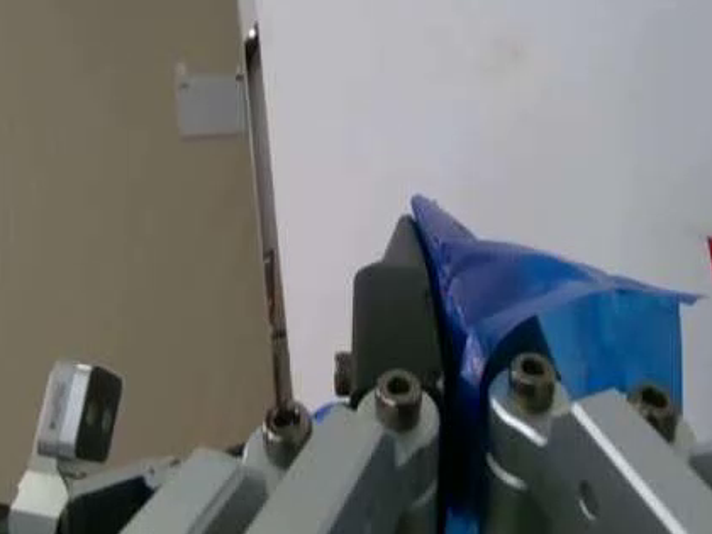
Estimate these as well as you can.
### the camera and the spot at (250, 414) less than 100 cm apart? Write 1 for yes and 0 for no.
0

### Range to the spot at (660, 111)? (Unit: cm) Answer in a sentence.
Measured from the camera, the spot at (660, 111) is 38.7 cm away.

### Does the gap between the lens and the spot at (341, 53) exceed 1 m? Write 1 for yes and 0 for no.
0

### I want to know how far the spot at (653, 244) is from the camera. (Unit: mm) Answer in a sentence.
From the viewpoint of this photo, the spot at (653, 244) is 400 mm away.

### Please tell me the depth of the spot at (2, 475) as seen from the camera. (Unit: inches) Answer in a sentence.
Relative to the camera, the spot at (2, 475) sits at a depth of 73.2 in.

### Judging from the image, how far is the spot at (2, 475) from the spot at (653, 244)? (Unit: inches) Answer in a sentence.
The spot at (653, 244) lies at a distance from the spot at (2, 475) of about 82.4 in.

